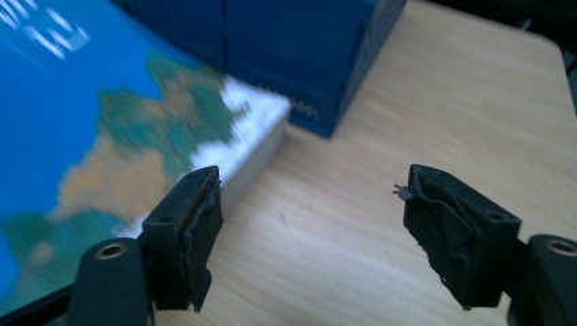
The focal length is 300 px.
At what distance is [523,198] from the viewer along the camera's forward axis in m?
0.199

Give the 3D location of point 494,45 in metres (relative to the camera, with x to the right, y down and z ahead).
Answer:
(0.237, -0.135, 0.337)

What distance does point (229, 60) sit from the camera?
205 millimetres

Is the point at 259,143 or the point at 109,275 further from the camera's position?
the point at 259,143

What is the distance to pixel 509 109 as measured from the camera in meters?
0.262

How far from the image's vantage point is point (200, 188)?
7.9 cm

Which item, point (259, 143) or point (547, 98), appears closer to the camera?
point (259, 143)

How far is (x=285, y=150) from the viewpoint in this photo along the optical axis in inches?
7.87

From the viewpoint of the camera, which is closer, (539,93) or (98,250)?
(98,250)

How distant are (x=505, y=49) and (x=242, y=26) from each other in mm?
318

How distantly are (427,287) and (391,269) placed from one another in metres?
0.020

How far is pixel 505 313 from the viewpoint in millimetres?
143

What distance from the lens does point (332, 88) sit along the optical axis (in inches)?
7.23

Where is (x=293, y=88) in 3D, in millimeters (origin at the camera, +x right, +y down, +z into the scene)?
(4, -49, 197)

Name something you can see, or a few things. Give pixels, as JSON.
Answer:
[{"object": "book", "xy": [67, 136]}]

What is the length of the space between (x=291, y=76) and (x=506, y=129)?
7.42 inches

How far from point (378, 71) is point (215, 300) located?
23.4 cm

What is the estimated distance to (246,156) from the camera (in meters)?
0.146
